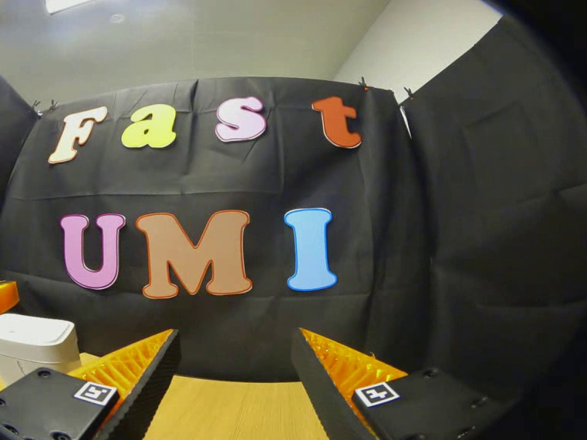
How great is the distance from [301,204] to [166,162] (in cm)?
48.8

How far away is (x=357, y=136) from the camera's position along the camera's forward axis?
2.969 feet

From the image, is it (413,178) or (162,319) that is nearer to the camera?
(162,319)

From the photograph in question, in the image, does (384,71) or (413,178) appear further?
(384,71)

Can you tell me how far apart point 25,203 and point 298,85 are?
130.3 cm

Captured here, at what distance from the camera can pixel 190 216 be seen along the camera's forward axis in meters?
0.75

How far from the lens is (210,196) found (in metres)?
0.78

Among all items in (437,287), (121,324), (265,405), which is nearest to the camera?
(265,405)

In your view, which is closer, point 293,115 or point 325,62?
point 293,115

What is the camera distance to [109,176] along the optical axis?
2.388 feet

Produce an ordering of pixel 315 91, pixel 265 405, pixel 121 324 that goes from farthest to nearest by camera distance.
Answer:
pixel 315 91
pixel 121 324
pixel 265 405

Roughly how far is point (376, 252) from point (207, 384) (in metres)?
0.73

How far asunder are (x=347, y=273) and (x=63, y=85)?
2553mm

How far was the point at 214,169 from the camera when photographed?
80.3 centimetres

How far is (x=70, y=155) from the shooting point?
690 millimetres

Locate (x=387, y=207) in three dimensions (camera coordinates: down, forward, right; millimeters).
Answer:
(-53, 843, 330)

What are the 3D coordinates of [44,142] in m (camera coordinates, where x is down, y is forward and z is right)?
(-0.460, 0.680, -1.082)

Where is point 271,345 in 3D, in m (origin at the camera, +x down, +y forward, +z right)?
(0.443, 0.707, -0.048)

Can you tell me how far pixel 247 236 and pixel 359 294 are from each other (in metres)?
0.42

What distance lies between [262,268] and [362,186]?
462 millimetres

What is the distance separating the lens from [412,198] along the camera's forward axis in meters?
0.86

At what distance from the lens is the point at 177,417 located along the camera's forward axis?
1.254 ft

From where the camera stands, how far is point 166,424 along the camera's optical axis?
333 millimetres
